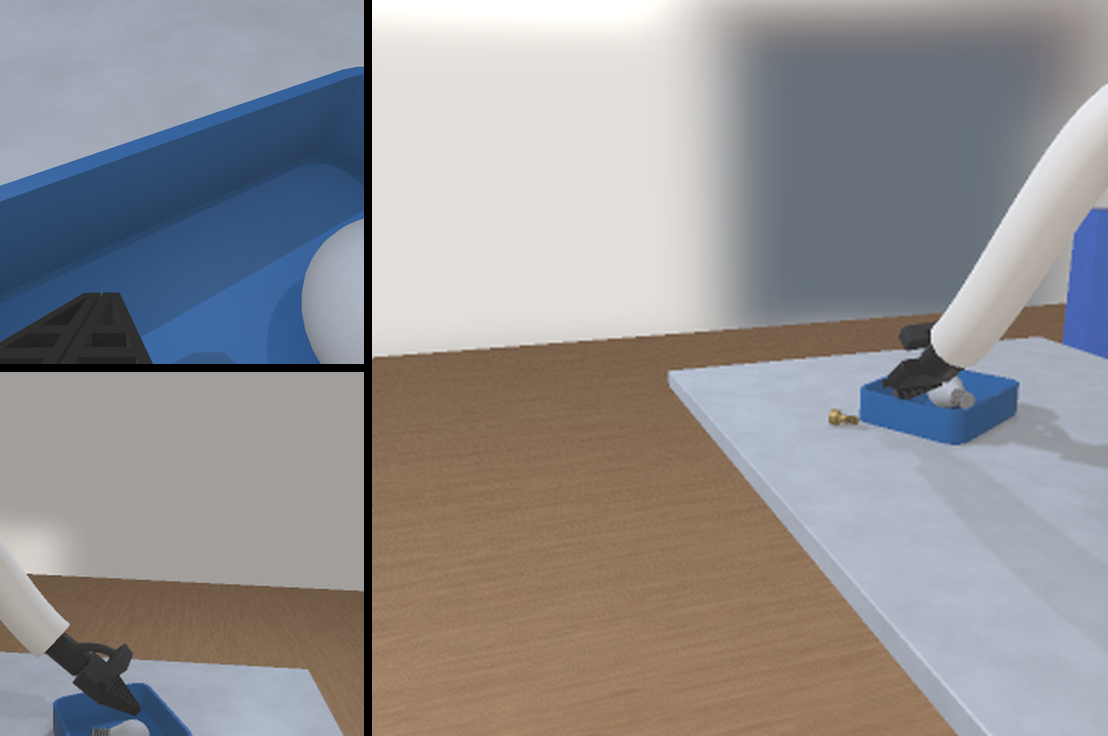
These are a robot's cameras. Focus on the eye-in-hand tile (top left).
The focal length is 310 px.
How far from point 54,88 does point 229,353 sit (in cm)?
16.5

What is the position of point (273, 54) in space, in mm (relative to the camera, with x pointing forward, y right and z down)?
(208, 63, -88)

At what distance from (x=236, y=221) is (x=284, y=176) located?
3.4 centimetres

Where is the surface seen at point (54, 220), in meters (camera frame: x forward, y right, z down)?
(0.095, -0.038, 0.012)

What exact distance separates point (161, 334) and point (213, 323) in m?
0.02

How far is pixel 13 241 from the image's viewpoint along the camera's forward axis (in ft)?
0.31

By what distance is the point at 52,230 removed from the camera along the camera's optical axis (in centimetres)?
9.8

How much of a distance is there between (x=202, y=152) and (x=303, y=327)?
68 mm

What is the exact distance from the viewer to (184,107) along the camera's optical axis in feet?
0.57

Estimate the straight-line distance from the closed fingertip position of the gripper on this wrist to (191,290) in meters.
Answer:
0.04

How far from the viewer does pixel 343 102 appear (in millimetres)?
123

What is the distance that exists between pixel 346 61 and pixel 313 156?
103 mm

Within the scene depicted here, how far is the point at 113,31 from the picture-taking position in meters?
0.23

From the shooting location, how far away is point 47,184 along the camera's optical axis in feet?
0.27

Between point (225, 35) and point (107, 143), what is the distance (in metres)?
0.13

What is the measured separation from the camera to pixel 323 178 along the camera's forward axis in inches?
5.46

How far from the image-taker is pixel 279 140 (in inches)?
4.81

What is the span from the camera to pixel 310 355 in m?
0.10

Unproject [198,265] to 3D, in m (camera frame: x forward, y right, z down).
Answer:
(0.115, 0.007, 0.031)
